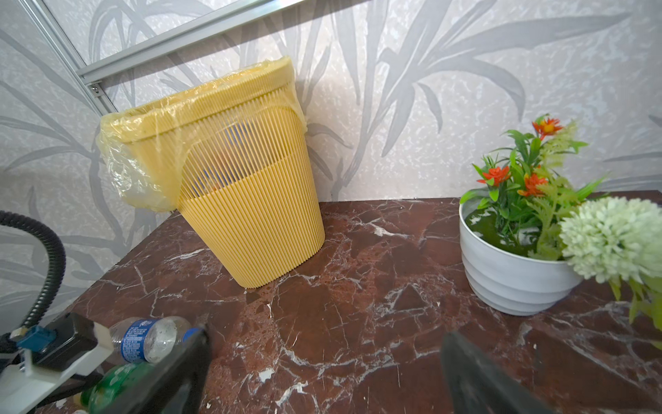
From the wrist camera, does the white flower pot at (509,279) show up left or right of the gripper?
right
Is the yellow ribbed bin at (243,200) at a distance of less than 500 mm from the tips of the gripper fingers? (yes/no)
Yes.
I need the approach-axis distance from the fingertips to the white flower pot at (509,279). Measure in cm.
12.4
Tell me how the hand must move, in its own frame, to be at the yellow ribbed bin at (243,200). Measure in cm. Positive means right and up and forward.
[-11.0, -5.5, 24.6]
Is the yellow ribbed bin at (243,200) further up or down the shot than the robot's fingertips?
Up.
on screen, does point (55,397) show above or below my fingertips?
Below.
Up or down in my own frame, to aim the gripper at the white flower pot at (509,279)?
down
